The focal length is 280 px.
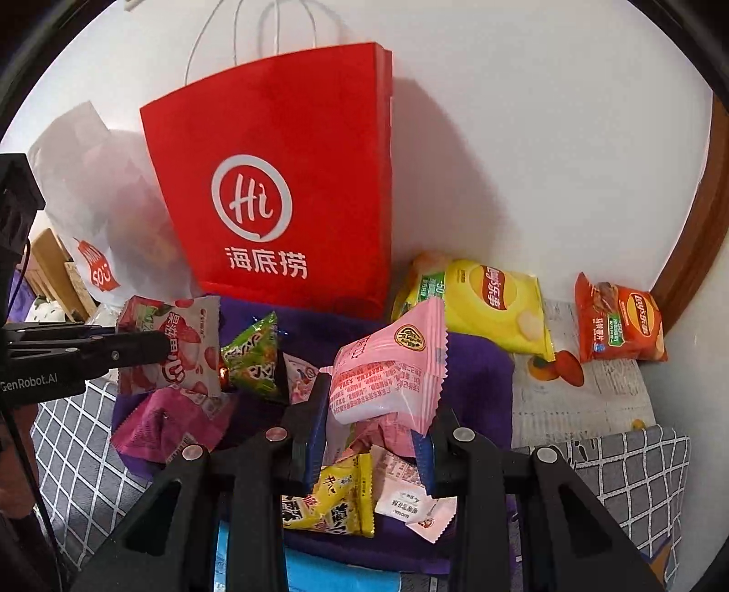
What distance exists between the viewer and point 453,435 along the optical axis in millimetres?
76

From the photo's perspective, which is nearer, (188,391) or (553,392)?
(188,391)

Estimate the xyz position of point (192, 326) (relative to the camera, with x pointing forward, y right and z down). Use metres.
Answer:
(0.153, -0.114, 0.011)

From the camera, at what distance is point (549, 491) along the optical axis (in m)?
0.049

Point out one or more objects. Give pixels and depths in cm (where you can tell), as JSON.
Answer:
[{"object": "orange chip bag", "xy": [619, 319]}, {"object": "yellow snack packet", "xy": [332, 501], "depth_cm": 14.4}, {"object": "yellow chip bag", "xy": [492, 305], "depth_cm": 28.0}, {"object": "puffy pink snack packet", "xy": [387, 377], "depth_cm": 8.6}]

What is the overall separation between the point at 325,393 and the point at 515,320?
0.798 ft

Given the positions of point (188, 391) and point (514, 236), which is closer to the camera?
point (188, 391)

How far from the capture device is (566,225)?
0.901 ft

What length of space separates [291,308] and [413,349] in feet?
0.707

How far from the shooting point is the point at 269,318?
0.797 feet

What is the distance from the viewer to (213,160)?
18.3cm

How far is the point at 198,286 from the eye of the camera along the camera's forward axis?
32.7cm

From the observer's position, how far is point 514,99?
191 mm

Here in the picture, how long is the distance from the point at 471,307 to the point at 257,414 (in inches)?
9.19

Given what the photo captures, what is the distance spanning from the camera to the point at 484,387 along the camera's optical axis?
226 millimetres

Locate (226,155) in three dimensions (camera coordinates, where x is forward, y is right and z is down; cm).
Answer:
(17.9, -11.5, -12.4)

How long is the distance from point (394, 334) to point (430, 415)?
1.18 inches

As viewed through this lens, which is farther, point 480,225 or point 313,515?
point 480,225
